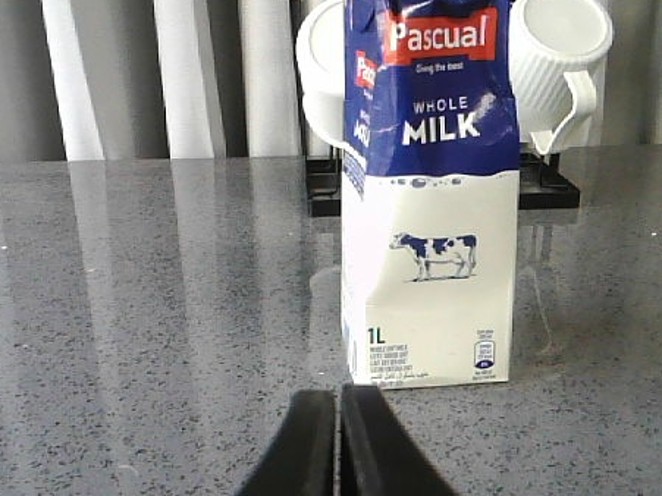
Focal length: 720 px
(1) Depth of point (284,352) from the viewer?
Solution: 38.1 cm.
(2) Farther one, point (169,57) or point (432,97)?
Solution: Point (169,57).
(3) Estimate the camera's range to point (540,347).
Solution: 37.9 cm.
